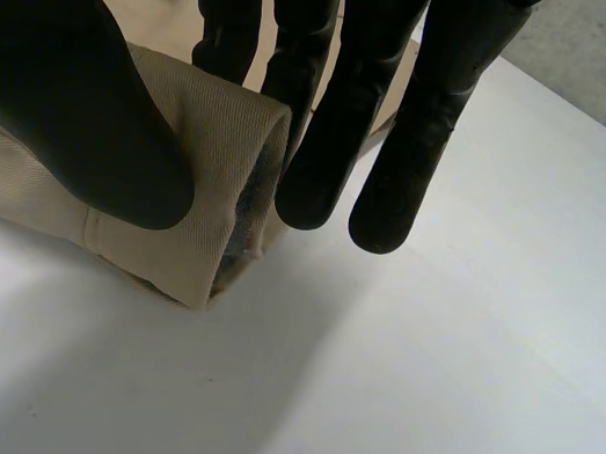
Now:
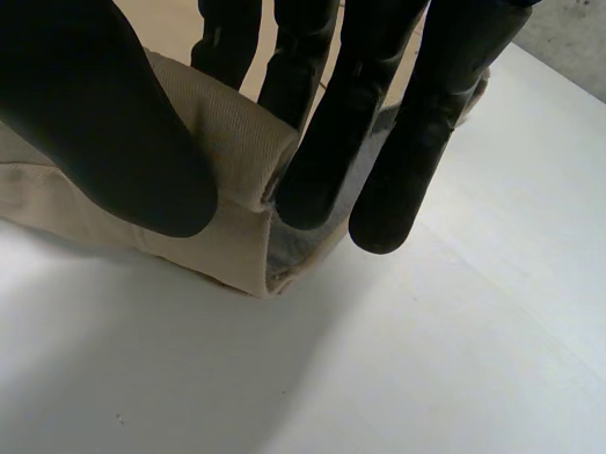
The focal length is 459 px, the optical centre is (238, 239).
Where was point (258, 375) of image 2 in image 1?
[185, 364]
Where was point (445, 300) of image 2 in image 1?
[386, 285]
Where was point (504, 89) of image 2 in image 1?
hidden
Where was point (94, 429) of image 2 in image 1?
[2, 422]
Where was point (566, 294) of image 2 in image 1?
[509, 278]
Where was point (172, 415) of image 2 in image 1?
[88, 406]
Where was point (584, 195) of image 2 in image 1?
[533, 181]
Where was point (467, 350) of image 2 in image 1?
[406, 334]
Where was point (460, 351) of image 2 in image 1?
[399, 335]
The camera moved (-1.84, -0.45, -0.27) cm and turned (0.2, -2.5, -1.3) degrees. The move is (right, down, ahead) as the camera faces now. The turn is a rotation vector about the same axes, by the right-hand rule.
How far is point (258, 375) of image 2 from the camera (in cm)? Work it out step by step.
In image 1: (185, 364)
Lens distortion: small
With the camera's turn undone = (185, 364) rotated by (-0.2, 2.5, 1.3) degrees = (202, 364)
Shift in x = 202 - 258 = -56 px
Pixels from centre = 202 - 238 = -36 px
Depth = (focal length · move right - pixels from centre · move ahead) / shift = (459 · (-1.84) - (-36) · (-0.27)) / (-56) = (-844.56 - 9.72) / (-56) = -854.28 / (-56) = 15.3 cm
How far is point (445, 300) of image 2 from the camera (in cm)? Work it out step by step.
In image 1: (386, 285)
Lens distortion: small
With the camera's turn undone = (386, 285) rotated by (-0.2, 2.5, 1.3) degrees = (407, 291)
Shift in x = 407 - 445 = -38 px
Pixels from centre = 407 - 238 = 169 px
Depth = (focal length · move right - pixels from centre · move ahead) / shift = (459 · (-1.84) - 169 · (-0.27)) / (-38) = (-844.56 - (-45.63)) / (-38) = -798.93 / (-38) = 21.0 cm
